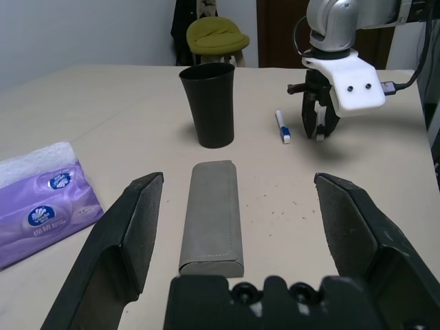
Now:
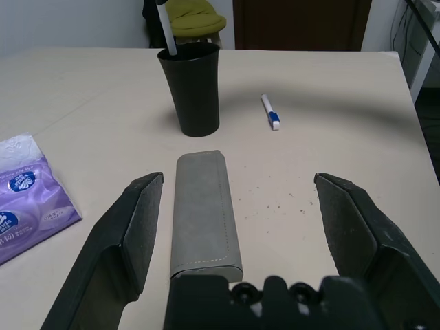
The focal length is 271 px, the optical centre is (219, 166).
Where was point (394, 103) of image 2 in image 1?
[404, 120]
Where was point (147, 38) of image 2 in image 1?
[174, 56]
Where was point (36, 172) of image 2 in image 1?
[71, 173]
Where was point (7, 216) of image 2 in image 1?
[47, 210]
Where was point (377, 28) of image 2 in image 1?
[404, 45]
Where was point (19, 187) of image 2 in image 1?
[57, 185]
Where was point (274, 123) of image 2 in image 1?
[285, 137]
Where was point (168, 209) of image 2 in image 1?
[182, 211]
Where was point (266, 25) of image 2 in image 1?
[290, 42]
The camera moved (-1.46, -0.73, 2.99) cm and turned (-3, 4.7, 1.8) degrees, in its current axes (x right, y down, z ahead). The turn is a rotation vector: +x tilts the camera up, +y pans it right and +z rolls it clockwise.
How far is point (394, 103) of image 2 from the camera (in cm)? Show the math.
Same point in image 1: (404, 120)
Lens distortion: small
Without the rotation = (404, 120) rotated by (3, -4.7, -1.8) degrees = (373, 103)
Disparity in x = 373 - 394 = -21 px
Pixels from centre = 373 - 219 = 154 px
Depth = (focal length * move right - pixels from centre * move ahead) / disparity = (271 * (-1.46) - 154 * 2.99) / (-21) = (-395.66 - 460.46) / (-21) = -856.12 / (-21) = 40.8 cm
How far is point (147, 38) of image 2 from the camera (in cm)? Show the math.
Same point in image 1: (174, 56)
Lens distortion: small
Without the rotation = (174, 56) rotated by (3, -4.7, -1.8) degrees = (146, 39)
Disparity in x = 146 - 147 = -1 px, too small to triangulate
Estimated depth ~ 236.2 cm
